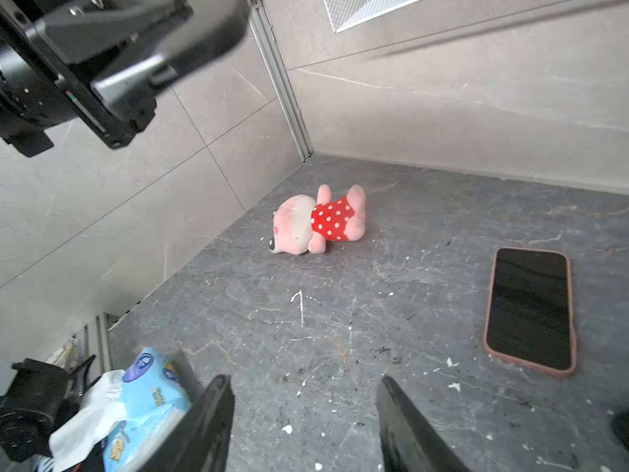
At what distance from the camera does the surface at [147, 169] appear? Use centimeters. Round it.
Somewhere near 63 centimeters.
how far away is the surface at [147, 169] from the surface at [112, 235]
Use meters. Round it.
My estimate is 0.17 meters.
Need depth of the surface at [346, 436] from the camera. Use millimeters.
It's roughly 291 millimeters from the lens.
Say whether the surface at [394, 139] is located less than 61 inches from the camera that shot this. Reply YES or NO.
YES
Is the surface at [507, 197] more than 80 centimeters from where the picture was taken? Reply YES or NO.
NO
